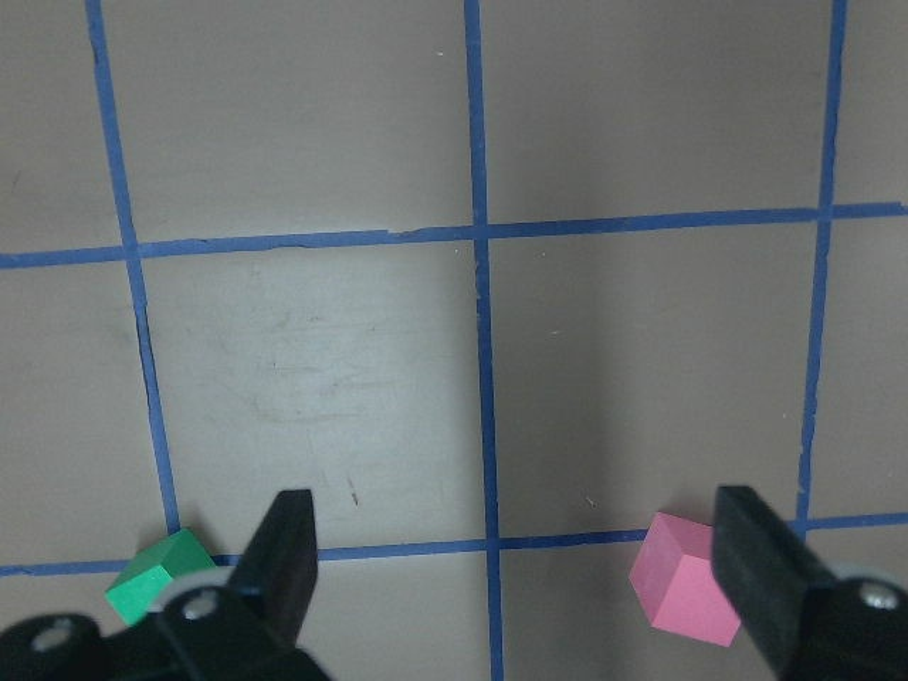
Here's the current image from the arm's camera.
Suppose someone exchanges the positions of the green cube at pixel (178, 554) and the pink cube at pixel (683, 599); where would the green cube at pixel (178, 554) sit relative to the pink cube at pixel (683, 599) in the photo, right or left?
right
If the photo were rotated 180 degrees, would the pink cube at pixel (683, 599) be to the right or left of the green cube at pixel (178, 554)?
left
